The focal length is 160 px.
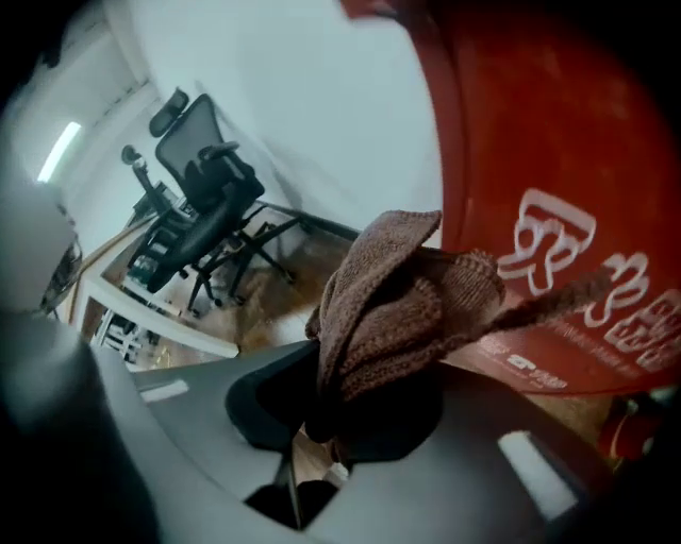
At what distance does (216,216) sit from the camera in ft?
1.501

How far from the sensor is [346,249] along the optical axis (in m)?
0.676

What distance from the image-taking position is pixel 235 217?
1.615 feet

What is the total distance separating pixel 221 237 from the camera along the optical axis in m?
0.504

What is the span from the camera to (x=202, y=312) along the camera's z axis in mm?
861

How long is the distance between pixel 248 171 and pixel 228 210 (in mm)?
186

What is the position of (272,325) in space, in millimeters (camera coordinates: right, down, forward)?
(-281, 230, 612)

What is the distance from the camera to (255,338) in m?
0.607

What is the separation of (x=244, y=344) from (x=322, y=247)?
572mm

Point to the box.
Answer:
(554, 202)

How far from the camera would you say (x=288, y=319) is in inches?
23.69

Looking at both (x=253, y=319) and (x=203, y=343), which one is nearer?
(x=203, y=343)

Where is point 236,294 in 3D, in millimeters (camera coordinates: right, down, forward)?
(-542, 130, 742)

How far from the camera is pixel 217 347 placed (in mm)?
501

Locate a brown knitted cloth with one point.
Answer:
(398,302)

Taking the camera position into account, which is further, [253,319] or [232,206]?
[253,319]

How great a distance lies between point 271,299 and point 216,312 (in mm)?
461

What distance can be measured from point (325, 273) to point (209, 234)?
465mm

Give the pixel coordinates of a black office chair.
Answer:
(201, 208)
